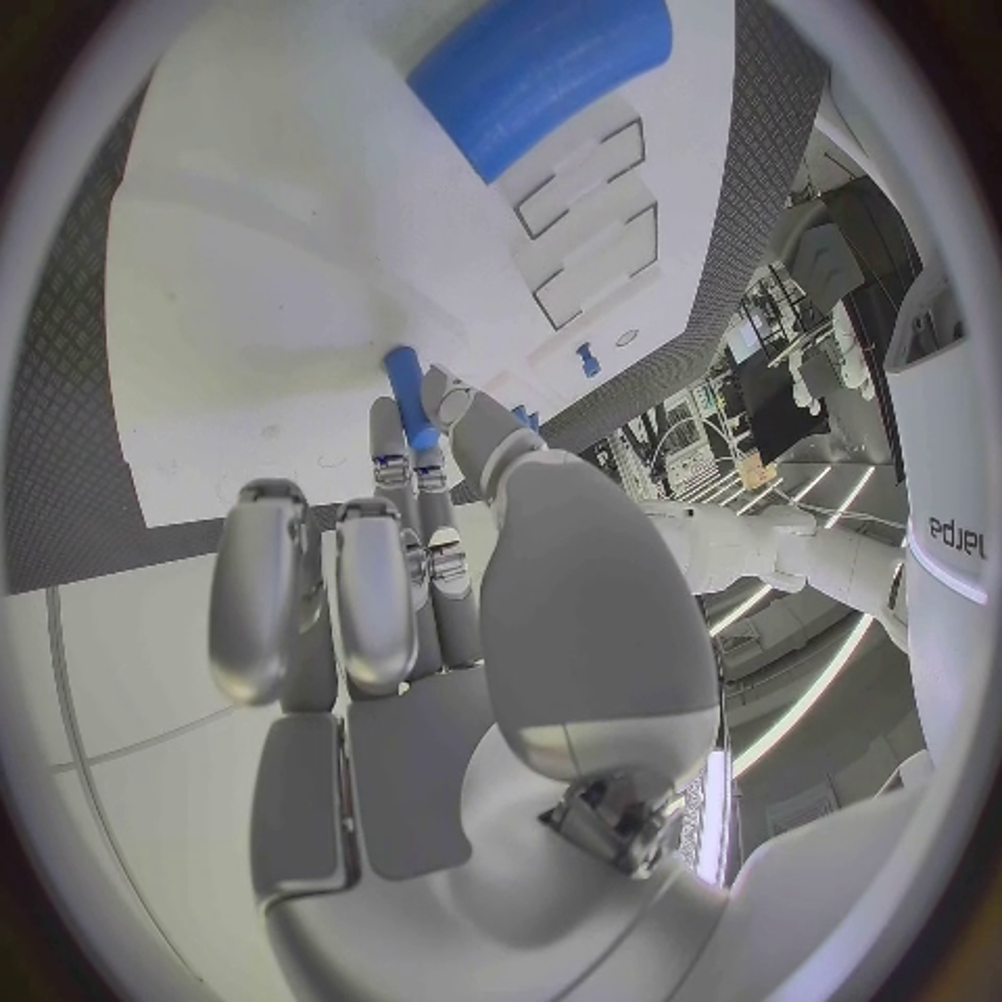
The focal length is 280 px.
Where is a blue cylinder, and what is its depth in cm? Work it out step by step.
Pixel: (406, 374)
Opposite edges: (397, 350), (427, 448)
Size in the image = √((427 - 397)² + (448 - 350)²) = 102 px
Actual size ≈ 4.3 cm
Distance = focal length · actual size / size in the image = 280 · 4.3 / 102 = 11.8 cm
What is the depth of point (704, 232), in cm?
12.7
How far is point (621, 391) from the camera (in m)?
0.395
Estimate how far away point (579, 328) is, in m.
0.183
